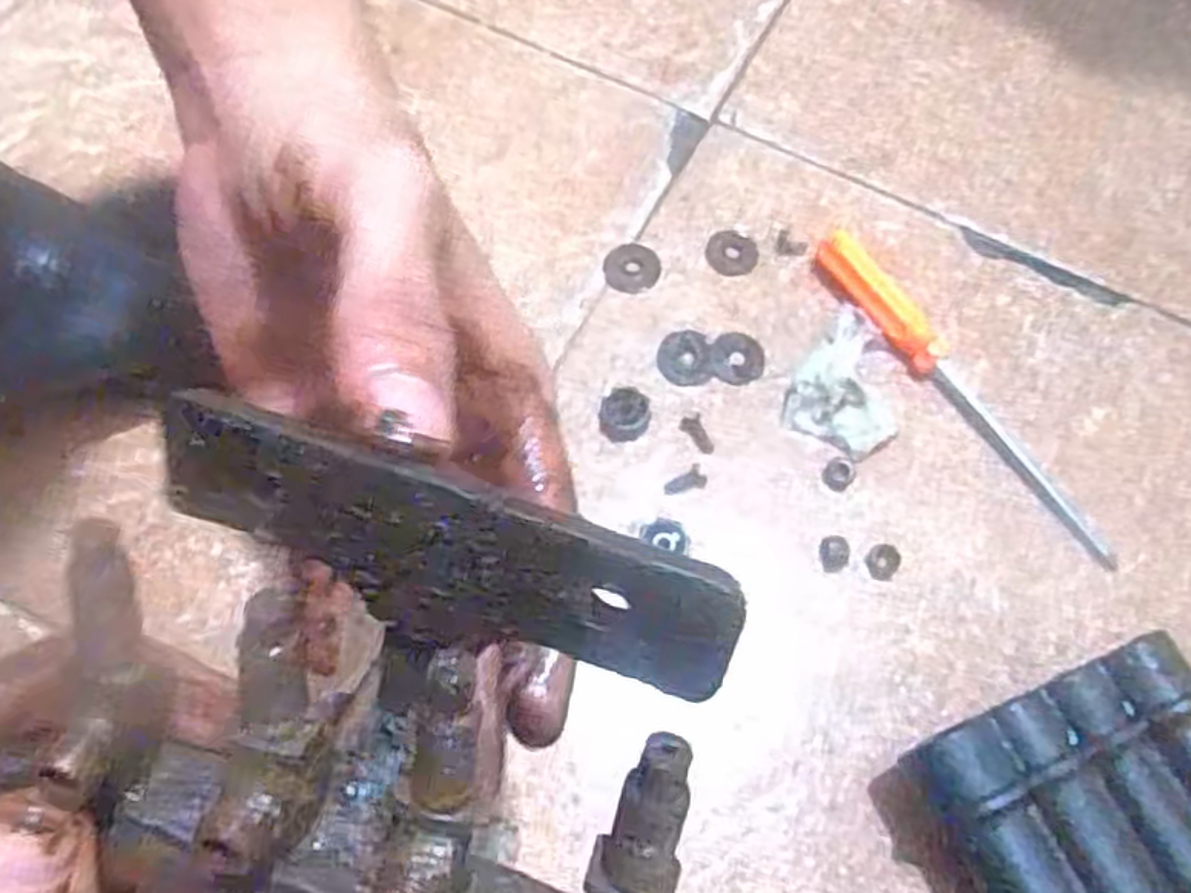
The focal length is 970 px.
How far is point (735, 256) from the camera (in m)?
0.512
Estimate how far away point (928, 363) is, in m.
0.463
